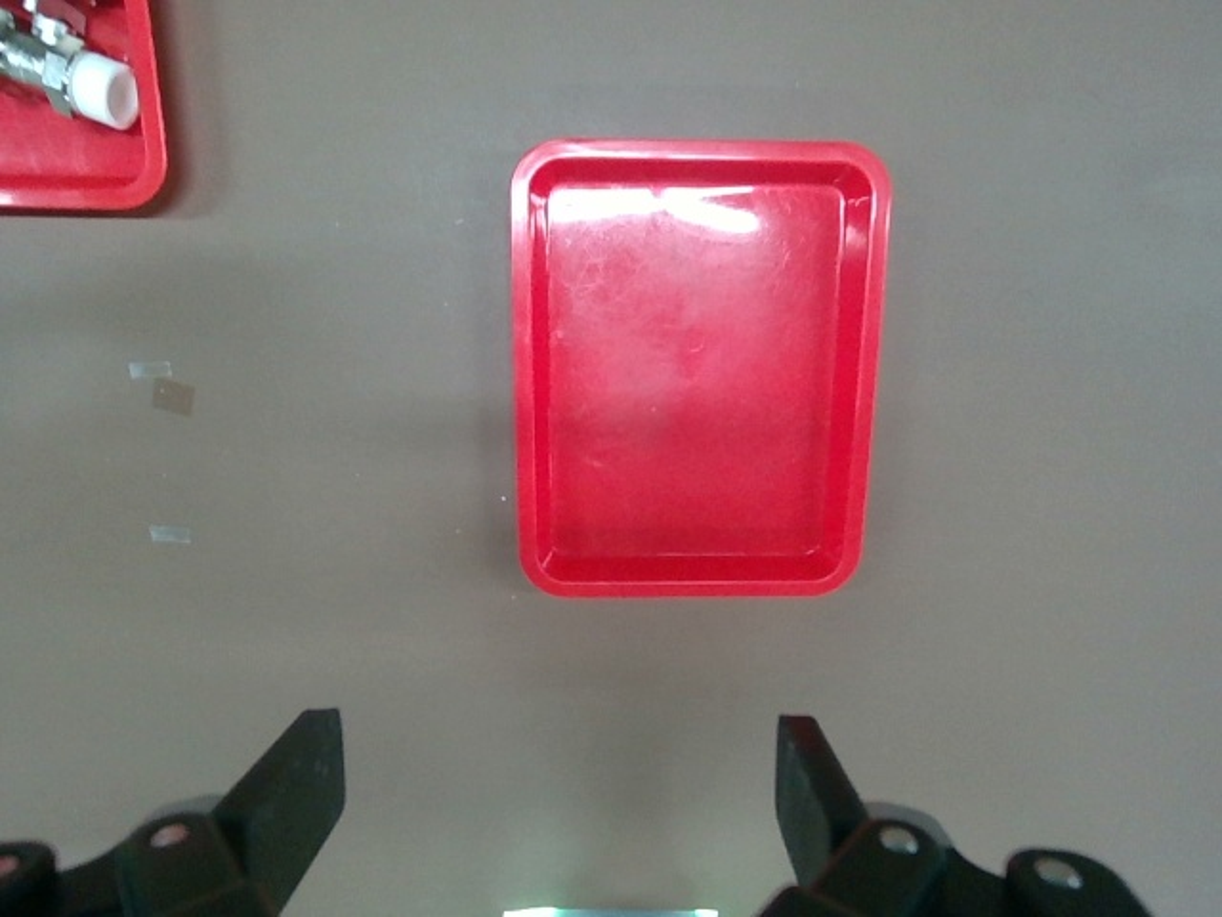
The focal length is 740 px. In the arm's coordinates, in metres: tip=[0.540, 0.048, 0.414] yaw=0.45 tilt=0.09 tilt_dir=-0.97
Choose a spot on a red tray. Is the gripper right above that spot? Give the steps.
Red tray: pixel (697, 277)
Where the gripper would land: (589, 430)
Error right in the image ≈ 0.083 m
Error up in the image ≈ 0.113 m
Image right, in the arm's axes = (cos(yaw), sin(yaw)) = (cos(0.45), sin(0.45)) = (0.900, 0.435)
Image up, in the arm's axes = (-sin(yaw), cos(yaw)) = (-0.435, 0.900)
Move = error right · image right + error up · image up = 0.083 · (0.900, 0.435) + 0.113 · (-0.435, 0.900) = (0.026, 0.138) m
Target = tip + move = (0.540, 0.048) + (0.026, 0.138) = (0.566, 0.186) m
Length of the move = √(0.026² + 0.138²) = 0.140 m
Lined up (within 0.02 m)? 0.140 ≥ 0.02, so no
